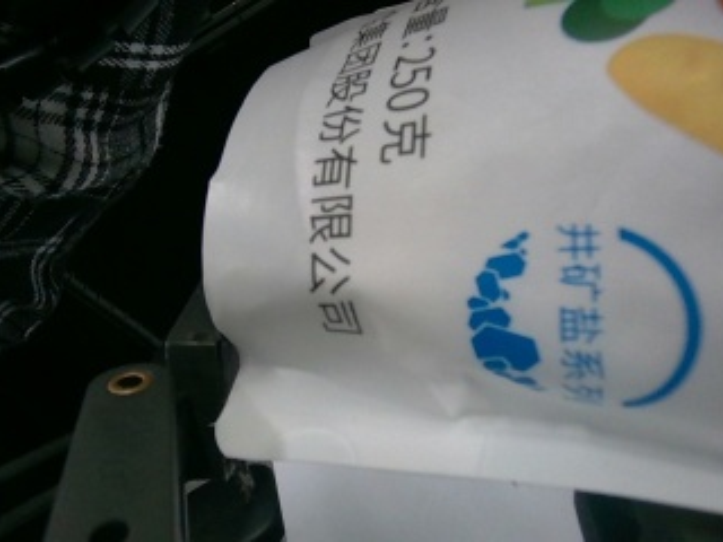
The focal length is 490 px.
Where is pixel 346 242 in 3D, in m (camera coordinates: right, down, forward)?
(-0.002, -0.004, 0.067)

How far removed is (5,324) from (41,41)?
22.2 cm

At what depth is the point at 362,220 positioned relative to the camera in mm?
67

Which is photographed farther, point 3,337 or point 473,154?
point 3,337

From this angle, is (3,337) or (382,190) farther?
(3,337)

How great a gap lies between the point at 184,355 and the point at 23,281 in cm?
26.0

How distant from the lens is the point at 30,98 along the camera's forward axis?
17.9 cm

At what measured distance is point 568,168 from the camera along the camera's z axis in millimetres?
59

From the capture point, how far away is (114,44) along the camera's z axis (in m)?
0.176

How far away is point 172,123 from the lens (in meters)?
0.305

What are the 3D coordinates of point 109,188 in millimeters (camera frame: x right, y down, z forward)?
(-137, -45, 254)

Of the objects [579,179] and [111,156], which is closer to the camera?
[579,179]

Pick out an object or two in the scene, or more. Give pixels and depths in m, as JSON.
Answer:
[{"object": "white bag", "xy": [561, 226], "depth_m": 0.059}]

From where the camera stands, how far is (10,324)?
308 mm

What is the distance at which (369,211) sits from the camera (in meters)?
0.066

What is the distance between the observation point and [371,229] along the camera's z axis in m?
0.066

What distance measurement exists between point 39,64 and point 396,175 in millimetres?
172

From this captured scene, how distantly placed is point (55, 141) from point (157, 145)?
0.214 feet
